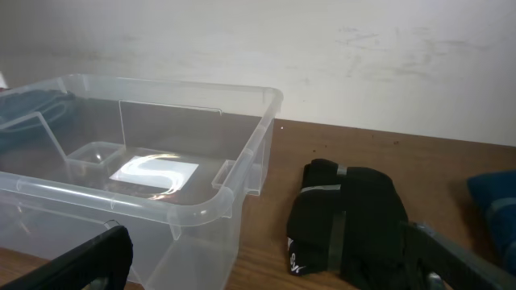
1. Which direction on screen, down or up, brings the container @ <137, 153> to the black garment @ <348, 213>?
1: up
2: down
2
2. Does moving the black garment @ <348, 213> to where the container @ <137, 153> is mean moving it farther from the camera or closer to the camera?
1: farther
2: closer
1
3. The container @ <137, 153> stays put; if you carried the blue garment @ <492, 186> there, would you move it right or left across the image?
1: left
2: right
1
